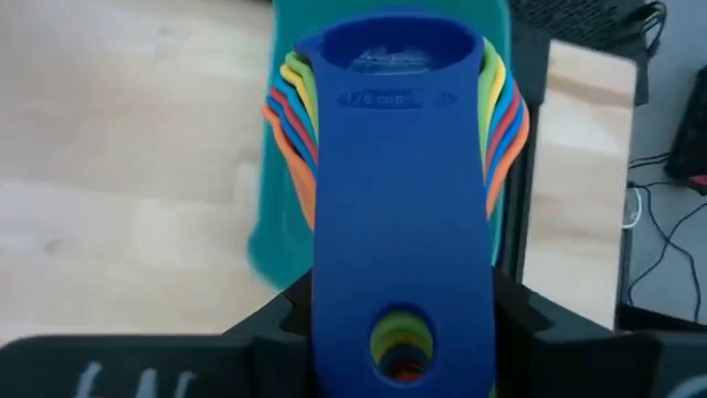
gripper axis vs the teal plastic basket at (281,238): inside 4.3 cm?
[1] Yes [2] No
2

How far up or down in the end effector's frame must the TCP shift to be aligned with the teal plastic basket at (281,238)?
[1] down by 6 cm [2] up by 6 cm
1

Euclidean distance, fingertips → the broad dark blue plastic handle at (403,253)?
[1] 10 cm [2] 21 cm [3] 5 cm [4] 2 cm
3

